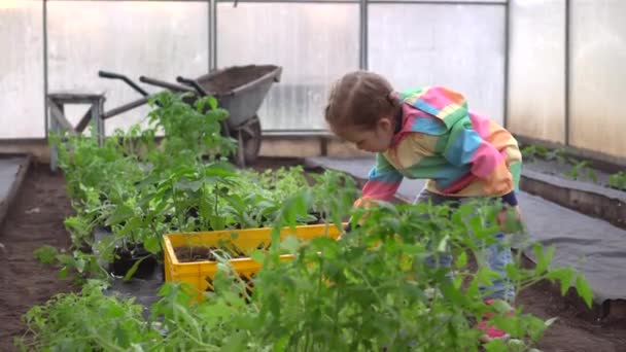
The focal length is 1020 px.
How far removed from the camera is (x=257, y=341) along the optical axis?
2131 millimetres

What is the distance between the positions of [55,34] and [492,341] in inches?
335

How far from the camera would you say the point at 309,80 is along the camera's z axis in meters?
10.7

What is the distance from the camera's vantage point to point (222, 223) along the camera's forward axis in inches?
153

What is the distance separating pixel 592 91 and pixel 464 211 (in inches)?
286

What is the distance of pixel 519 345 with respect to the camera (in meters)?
2.58

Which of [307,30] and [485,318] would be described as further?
[307,30]

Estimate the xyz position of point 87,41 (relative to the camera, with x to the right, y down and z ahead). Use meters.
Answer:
(-2.25, -1.34, 10.14)

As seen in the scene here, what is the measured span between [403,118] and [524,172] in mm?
4971

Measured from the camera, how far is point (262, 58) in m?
10.6

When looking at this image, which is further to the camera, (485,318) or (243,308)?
(485,318)

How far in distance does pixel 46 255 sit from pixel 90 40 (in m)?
6.47

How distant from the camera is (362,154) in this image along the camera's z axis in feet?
34.6

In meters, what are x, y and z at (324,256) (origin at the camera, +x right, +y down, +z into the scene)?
(0.02, 0.16, 2.01)

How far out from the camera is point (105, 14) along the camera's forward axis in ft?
33.3

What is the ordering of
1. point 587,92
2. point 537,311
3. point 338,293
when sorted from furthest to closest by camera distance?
1. point 587,92
2. point 537,311
3. point 338,293

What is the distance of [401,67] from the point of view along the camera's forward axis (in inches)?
422

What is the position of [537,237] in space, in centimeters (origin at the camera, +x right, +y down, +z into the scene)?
(119, 32, 539)

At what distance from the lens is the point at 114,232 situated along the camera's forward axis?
4520 millimetres

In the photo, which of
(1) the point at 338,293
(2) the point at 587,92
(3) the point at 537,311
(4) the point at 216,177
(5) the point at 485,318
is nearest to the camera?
(1) the point at 338,293

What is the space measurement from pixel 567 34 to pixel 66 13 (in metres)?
4.84

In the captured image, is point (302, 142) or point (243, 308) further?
point (302, 142)

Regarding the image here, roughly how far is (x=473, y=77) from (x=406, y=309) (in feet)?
29.3
